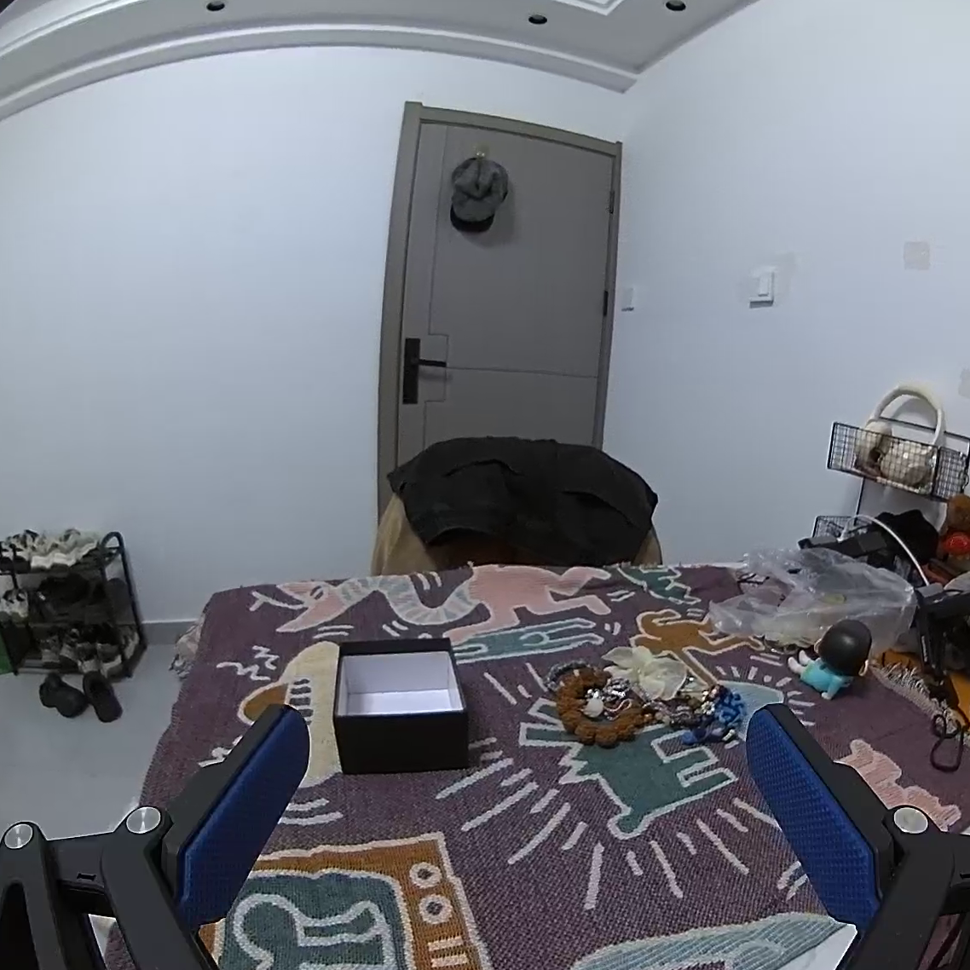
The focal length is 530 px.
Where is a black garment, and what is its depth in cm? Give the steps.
Pixel: (564, 505)
Endpoints: (388, 477), (651, 518)
Size in pixels = sqrt((651 - 388)^2 + (518 - 477)^2) = 266 px
Real size: about 49.0 cm
Depth = focal length * real size / size in pixels = 530 * 49.0 / 266 = 97.6 cm
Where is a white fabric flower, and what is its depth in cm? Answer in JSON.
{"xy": [659, 678], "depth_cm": 50.8}
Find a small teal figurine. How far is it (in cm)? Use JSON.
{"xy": [844, 651], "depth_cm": 47.6}
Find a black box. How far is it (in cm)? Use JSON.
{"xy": [418, 678], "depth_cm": 48.2}
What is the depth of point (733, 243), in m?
1.23
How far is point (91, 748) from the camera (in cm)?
112.6
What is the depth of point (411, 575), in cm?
68.9
